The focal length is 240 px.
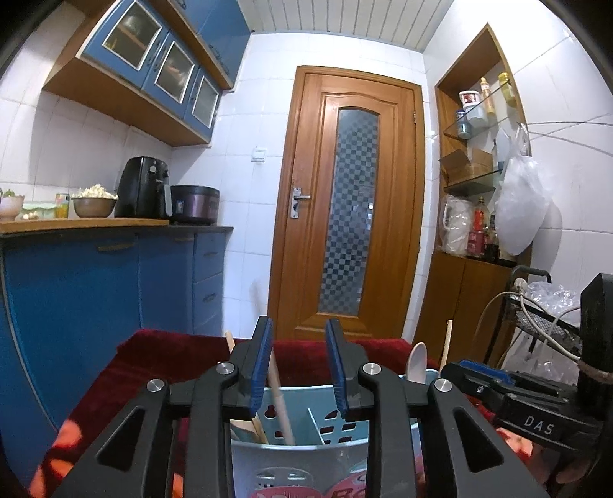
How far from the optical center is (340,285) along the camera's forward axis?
1388 millimetres

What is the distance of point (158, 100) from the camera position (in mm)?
705

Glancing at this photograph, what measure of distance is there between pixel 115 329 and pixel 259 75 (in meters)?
1.658

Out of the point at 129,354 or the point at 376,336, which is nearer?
the point at 129,354

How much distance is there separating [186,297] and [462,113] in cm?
181.0

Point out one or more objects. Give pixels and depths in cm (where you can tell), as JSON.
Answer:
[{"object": "pale chopstick", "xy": [280, 398]}, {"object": "caddy", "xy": [307, 456], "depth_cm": 10.1}, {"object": "white spoon", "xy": [416, 362], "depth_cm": 17.5}, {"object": "wooden stick", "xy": [230, 341]}]

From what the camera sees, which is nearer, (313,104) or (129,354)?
(129,354)

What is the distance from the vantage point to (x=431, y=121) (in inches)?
46.35

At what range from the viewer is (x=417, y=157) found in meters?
1.237

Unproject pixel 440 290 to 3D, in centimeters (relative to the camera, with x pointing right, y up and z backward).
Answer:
(70.1, -14.3, -103.6)

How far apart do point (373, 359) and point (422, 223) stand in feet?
3.799

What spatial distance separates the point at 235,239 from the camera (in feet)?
4.549

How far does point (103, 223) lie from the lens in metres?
0.422

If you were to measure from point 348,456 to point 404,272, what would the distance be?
1.365 meters

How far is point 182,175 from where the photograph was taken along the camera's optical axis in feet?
4.420

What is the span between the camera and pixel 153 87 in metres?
0.637

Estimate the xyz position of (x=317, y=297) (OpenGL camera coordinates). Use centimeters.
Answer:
(9.6, -21.4, -140.5)

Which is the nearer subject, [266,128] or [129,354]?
[129,354]
